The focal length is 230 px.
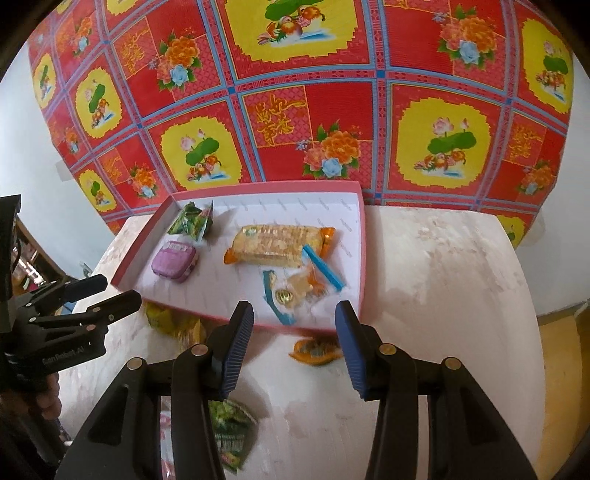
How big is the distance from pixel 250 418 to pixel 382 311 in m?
0.135

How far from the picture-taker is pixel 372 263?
0.211m

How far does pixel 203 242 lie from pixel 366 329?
23.6 cm

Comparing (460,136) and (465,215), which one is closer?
(460,136)

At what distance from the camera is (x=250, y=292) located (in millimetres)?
211

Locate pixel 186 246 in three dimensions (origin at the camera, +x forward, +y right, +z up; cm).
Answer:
(24.3, -12.8, 0.2)

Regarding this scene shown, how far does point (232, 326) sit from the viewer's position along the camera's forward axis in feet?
0.294

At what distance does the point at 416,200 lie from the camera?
253 mm

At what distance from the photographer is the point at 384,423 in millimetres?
44

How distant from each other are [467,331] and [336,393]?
0.399ft

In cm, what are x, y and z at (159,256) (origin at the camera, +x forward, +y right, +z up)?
(24.1, -16.6, -1.1)

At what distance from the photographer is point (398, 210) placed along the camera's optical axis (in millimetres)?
252

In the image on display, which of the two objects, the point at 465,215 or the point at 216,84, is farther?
the point at 465,215

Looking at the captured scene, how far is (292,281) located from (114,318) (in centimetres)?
15.2

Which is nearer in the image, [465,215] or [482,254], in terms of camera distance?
[482,254]

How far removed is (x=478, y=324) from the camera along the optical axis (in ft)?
0.466

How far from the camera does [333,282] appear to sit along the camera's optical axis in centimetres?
19.3
